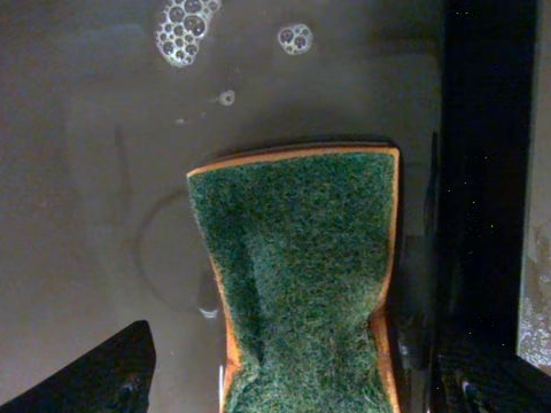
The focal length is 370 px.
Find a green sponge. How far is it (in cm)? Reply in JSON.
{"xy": [294, 207], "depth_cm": 10.0}
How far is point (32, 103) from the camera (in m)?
0.123
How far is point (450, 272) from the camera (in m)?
0.113
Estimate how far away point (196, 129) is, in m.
0.119
